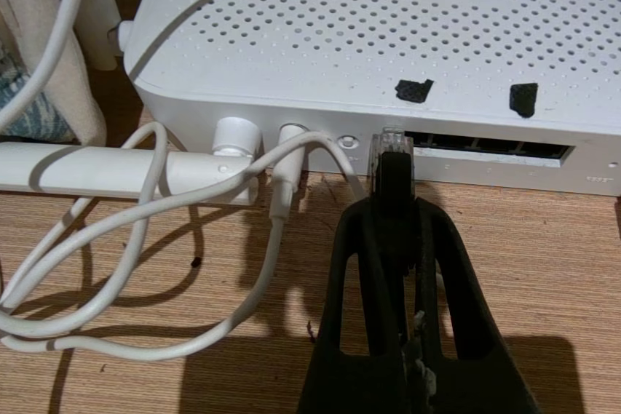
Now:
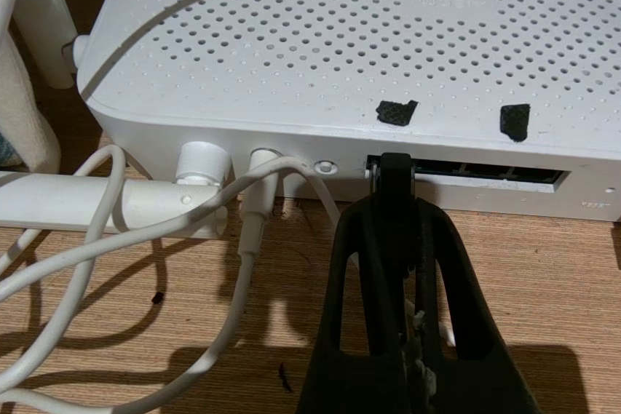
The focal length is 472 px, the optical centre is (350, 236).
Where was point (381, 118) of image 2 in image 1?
[399, 95]
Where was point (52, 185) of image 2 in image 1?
[104, 157]
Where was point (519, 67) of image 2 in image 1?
[528, 49]
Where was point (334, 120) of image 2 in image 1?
[358, 98]
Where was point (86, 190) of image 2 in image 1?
[134, 161]
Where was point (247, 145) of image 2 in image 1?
[276, 120]
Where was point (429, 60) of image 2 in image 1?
[444, 42]
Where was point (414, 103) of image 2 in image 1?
[430, 82]
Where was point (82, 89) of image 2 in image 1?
[130, 70]
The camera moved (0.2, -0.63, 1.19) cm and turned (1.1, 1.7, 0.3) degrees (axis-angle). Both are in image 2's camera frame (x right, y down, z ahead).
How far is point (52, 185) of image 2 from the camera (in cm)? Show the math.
Same point in image 1: (104, 157)
Lens distortion: small
Without the rotation = (104, 157) rotated by (-1.1, -1.7, -0.3) degrees = (86, 166)
Shift in x = 86 − 52 = 34 px
Pixels from centre = 86 − 350 = -264 px
Depth = (focal length × move right − pixels from centre × move ahead) / shift = (472 × 0.2 − (-264) × 1.19) / 34 = (94.4 − (-314.16)) / 34 = 408.56 / 34 = 12.0 cm
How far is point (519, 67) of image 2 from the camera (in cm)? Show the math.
Same point in image 1: (528, 49)
Lens distortion: small
Without the rotation = (528, 49) rotated by (-1.1, -1.7, -0.3) degrees = (510, 60)
Shift in x = 510 − 519 = -9 px, too small to triangulate
Depth ≈ 12.8 cm
